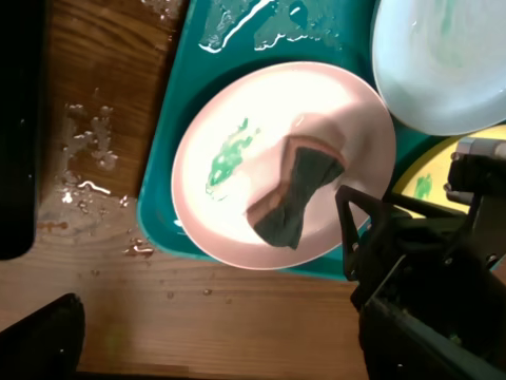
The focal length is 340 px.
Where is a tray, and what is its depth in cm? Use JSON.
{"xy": [245, 36], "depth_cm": 23.6}
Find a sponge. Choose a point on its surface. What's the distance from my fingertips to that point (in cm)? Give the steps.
Where the fingertips would meet: at (220, 312), depth ≈ 9.5 cm
Sponge: at (312, 163), depth ≈ 26.6 cm
Forward = object depth − fingertip depth = 26.6 − 9.5 = 17.1 cm
Right of the fingertips ≈ 7.0 cm
Down from the fingertips ≈ -5.5 cm
Distance = √(forward² + right² + down²) = √(17.1² + 7.0² + (-5.5)²) = 19.3 cm
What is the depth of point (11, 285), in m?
0.308
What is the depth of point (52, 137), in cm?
25.0
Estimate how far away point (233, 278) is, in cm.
35.3
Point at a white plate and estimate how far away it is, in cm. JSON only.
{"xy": [467, 52], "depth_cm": 26.3}
